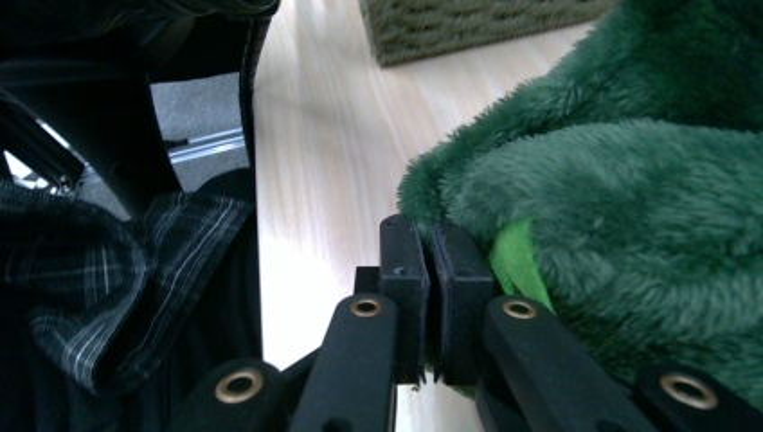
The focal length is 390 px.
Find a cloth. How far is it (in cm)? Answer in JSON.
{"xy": [110, 274], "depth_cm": 24.5}
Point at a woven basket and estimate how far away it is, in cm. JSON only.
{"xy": [416, 29], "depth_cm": 24.3}
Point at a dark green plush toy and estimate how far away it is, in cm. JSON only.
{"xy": [634, 103], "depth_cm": 9.5}
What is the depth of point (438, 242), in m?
0.089
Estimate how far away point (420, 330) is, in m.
0.076
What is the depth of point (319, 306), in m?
0.170
